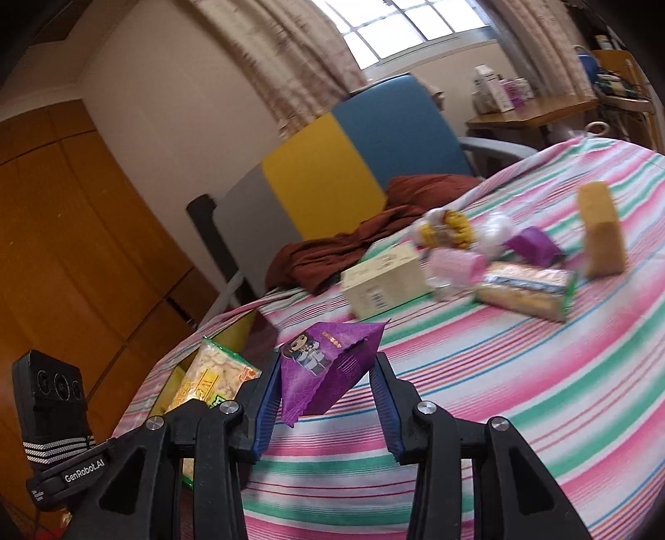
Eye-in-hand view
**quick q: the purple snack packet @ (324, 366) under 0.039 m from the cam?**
no

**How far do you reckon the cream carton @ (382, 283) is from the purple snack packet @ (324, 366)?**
0.205 m

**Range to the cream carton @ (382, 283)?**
0.286 m

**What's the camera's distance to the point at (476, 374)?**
0.168 m

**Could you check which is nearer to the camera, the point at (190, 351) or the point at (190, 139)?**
the point at (190, 351)

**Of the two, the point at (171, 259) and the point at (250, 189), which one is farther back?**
the point at (171, 259)

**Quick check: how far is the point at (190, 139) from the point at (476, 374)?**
1.596 m

